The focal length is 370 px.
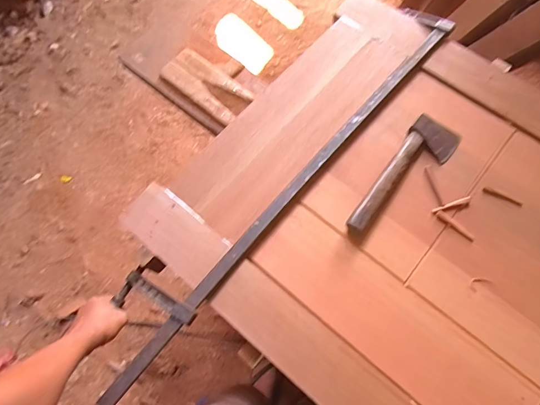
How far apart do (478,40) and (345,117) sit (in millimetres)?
737

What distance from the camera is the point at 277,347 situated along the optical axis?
24.78 inches

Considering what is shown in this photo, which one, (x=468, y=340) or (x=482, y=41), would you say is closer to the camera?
(x=468, y=340)

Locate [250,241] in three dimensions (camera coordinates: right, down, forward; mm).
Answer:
(-37, 76, 722)

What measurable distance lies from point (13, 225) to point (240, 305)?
140.6 centimetres

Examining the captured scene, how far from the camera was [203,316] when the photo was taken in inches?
54.41

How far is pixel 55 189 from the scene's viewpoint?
1629 mm

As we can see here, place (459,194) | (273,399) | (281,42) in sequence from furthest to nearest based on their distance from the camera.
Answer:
(281,42)
(273,399)
(459,194)

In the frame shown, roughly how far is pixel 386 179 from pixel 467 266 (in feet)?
0.747

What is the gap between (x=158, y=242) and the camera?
74.6 cm

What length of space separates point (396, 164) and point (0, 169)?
5.773 ft

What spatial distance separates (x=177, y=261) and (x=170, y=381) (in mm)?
852

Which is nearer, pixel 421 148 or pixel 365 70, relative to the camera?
pixel 421 148

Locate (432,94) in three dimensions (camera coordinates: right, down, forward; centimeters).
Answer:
(37.8, -25.0, 83.7)

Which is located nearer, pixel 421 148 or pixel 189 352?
pixel 421 148

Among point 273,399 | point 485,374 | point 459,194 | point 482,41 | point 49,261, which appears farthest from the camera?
point 49,261

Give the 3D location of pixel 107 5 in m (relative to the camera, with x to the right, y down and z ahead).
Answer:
(-0.817, -0.997, 1.935)

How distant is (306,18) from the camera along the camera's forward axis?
69.40 inches

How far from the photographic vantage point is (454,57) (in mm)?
855

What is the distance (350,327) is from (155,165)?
1.259 meters

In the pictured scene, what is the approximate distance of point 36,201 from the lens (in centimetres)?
161.6

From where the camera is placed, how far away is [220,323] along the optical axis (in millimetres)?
1395

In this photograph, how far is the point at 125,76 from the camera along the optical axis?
5.721ft
